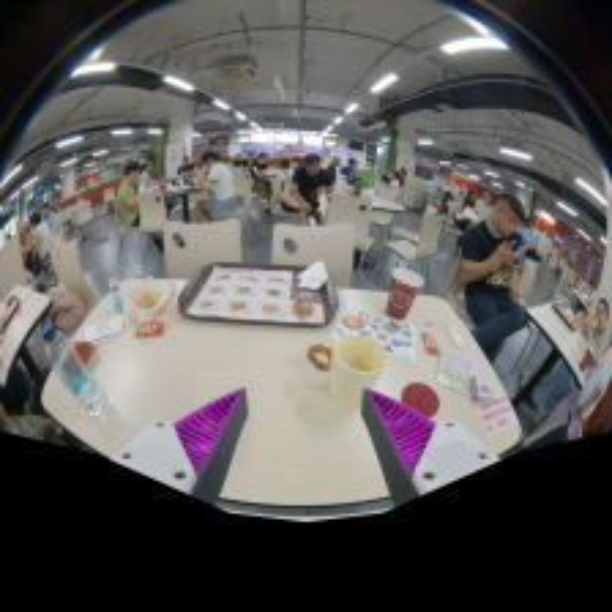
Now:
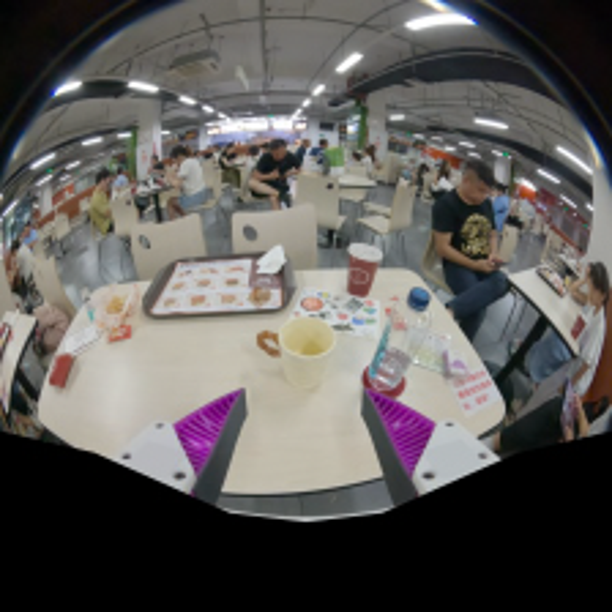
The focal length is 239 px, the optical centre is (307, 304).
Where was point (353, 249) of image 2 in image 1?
[397, 274]
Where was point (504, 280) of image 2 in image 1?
[522, 312]
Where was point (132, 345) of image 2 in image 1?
[164, 343]
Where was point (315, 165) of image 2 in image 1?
[347, 184]
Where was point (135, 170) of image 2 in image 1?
[163, 168]
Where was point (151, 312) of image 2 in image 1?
[187, 312]
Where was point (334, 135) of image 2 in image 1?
[363, 155]
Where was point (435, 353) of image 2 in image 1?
[465, 378]
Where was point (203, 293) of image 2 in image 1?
[243, 300]
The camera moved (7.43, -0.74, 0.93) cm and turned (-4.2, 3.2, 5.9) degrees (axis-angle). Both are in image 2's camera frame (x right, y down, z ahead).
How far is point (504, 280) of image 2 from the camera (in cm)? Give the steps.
Same point in image 1: (522, 312)
Lens distortion: too large to triangulate
Depth ≈ 84.0 cm
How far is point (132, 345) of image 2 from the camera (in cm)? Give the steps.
Same point in image 1: (164, 343)
Lens distortion: too large to triangulate
Depth ≈ 45.0 cm
